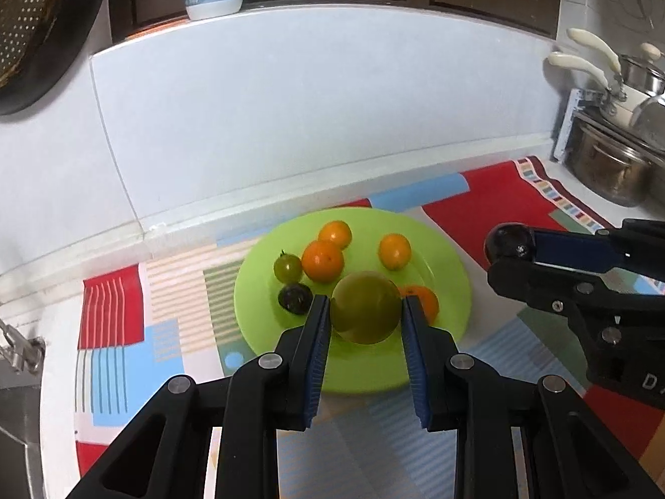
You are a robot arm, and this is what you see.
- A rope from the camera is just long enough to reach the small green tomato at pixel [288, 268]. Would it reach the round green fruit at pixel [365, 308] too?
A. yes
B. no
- A
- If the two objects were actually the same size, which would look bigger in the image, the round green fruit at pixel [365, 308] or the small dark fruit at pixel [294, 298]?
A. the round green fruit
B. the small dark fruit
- A
